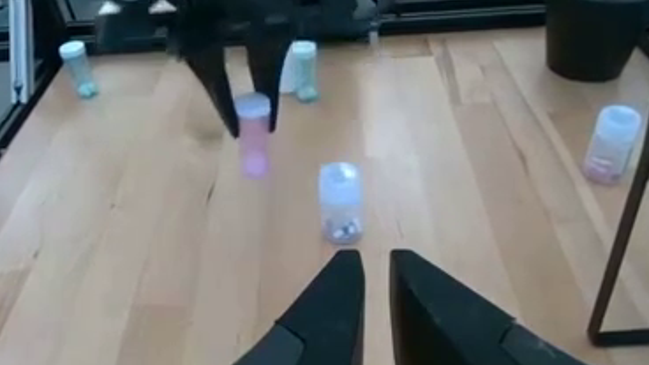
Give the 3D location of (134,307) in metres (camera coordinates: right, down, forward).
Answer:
(-0.142, 0.094, 0.425)

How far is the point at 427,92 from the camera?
628 millimetres

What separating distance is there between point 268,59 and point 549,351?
363mm

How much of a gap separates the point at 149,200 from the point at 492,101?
0.367 meters

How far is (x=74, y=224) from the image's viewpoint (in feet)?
1.638

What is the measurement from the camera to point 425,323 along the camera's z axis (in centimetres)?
8.2

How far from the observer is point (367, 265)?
0.443 m

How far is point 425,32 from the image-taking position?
73.7cm

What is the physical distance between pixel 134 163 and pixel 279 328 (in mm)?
525

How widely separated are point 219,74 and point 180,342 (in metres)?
0.190

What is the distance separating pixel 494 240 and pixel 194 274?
23.9 cm

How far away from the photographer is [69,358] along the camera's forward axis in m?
0.395

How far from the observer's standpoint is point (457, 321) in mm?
76

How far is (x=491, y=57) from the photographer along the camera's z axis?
67.9 centimetres

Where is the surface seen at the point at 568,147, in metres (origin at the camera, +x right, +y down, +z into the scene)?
(0.232, -0.034, 0.538)

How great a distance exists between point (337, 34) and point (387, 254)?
37.0 centimetres

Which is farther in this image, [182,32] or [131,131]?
[131,131]

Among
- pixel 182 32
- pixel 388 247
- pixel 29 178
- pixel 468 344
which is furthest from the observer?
pixel 29 178

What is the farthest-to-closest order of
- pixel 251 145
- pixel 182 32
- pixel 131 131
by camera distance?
pixel 131 131 → pixel 251 145 → pixel 182 32

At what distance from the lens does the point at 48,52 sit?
0.722 metres

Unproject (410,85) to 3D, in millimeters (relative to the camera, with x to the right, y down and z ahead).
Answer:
(96, -110, 640)

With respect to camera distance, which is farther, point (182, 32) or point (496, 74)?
point (496, 74)
